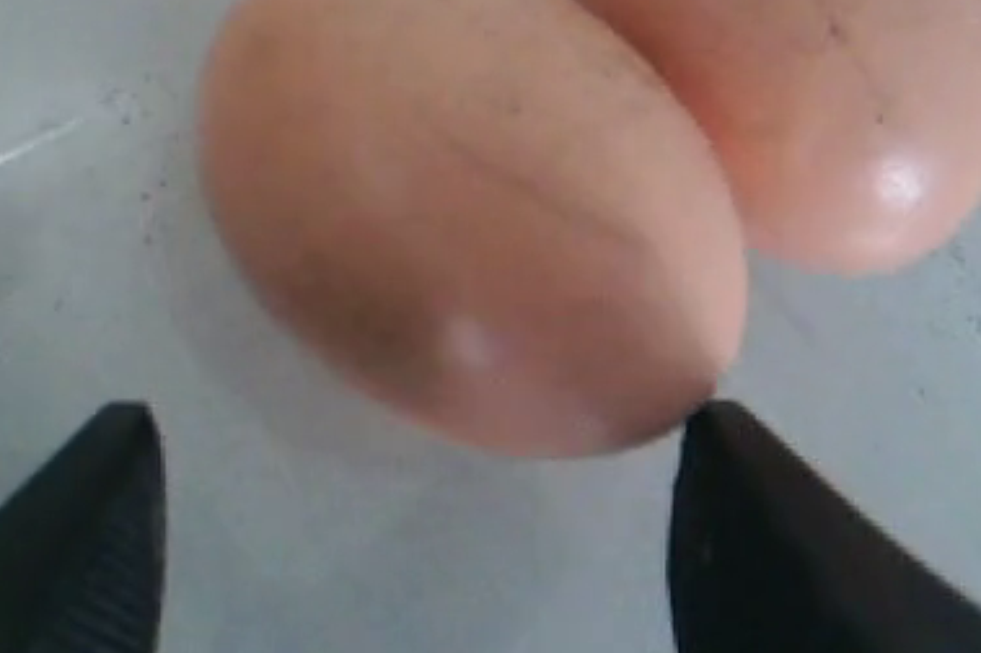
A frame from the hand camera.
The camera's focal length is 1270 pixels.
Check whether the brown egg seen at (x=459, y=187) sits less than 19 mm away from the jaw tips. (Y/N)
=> N.
